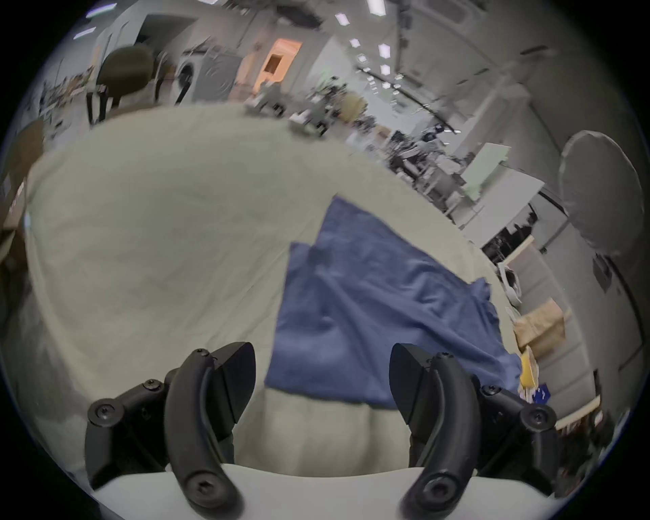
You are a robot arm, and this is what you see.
Where along the depth axis is the spot at [434, 201], counting from the camera? Roughly is fine.
381 cm.

Please tell me the depth of the spot at [159, 279] as seen from the camera. Roughly is fine.
13 cm.

The spot at [436, 382] and the spot at [179, 297]: which of them is farther from the lens?
The spot at [179, 297].

distance camera the spot at [241, 142]
Roughly is fine.
36 cm.

Depth reading at the spot at [203, 168]? Roughly is fine.
25 cm.

camera to the spot at [290, 382] distance pls
Roughly is fine.
13 cm.

